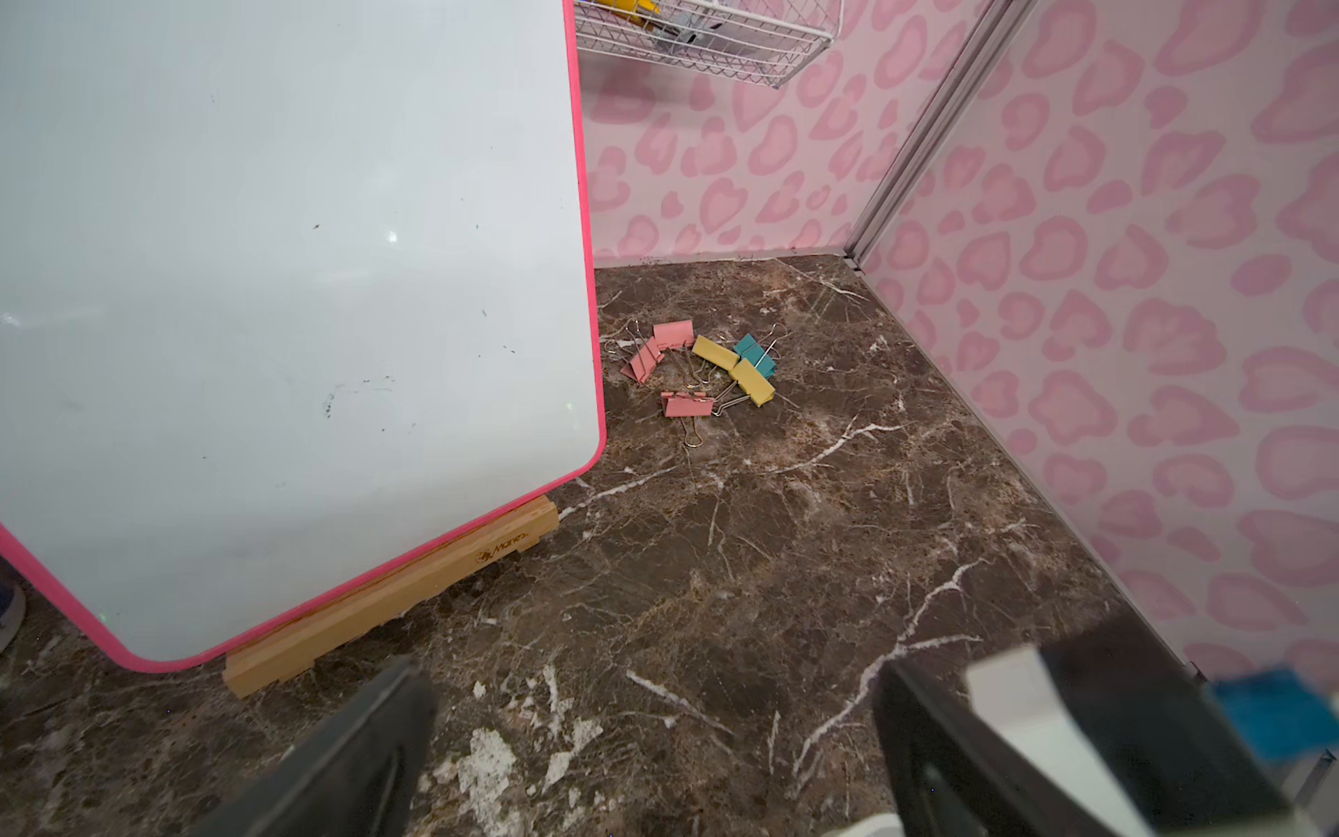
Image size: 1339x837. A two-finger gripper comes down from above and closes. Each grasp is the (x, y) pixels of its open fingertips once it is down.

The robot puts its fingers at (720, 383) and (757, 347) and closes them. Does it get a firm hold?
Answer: Yes

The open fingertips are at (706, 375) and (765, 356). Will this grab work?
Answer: Yes

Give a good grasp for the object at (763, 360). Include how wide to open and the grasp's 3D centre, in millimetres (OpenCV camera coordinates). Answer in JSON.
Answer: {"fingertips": [[706, 375], [739, 333]], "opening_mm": 88, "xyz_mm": [80, -69, 544]}

